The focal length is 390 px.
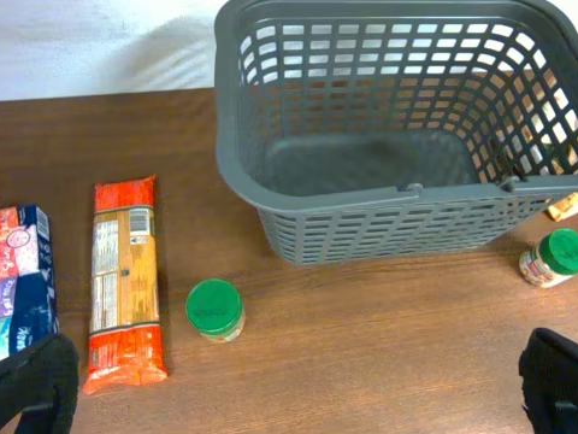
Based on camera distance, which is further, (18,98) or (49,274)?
(18,98)

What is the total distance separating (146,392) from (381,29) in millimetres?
565

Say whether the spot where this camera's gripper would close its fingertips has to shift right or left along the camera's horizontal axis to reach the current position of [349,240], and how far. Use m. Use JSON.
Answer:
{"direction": "right", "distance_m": 0.066}

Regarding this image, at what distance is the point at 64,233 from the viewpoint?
0.622 m

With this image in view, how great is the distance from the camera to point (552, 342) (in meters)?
0.078

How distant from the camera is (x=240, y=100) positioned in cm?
42.0

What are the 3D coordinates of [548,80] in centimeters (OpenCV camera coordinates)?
(33.9, -17.9, 48.0)

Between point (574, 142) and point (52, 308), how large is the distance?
2.272ft

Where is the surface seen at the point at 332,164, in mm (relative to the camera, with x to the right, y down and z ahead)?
(75, -88, 651)

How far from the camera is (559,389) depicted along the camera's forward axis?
0.073m

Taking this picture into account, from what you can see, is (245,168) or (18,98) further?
(18,98)

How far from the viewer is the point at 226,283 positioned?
49.8 centimetres

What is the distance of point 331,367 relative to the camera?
533mm

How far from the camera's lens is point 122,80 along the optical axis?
0.730 m

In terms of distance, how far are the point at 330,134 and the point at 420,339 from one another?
14.06 inches

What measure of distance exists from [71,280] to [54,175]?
191 mm

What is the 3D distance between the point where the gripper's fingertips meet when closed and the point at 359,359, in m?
0.480

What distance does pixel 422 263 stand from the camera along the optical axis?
602 mm

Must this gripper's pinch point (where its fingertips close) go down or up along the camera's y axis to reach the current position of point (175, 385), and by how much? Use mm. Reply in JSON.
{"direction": "down", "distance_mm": 185}

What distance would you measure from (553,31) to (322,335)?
50.2 centimetres

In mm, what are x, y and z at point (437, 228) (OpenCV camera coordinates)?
(177, 14, 452)

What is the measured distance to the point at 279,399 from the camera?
20.25 inches

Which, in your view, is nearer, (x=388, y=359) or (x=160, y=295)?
(x=388, y=359)

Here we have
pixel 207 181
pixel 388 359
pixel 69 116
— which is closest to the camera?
pixel 388 359

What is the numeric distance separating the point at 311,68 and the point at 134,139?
0.347 metres

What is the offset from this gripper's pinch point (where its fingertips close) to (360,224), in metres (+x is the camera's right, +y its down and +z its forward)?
(0.070, -0.026, 0.322)

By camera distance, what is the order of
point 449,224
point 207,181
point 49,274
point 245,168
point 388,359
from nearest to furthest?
1. point 245,168
2. point 449,224
3. point 388,359
4. point 49,274
5. point 207,181
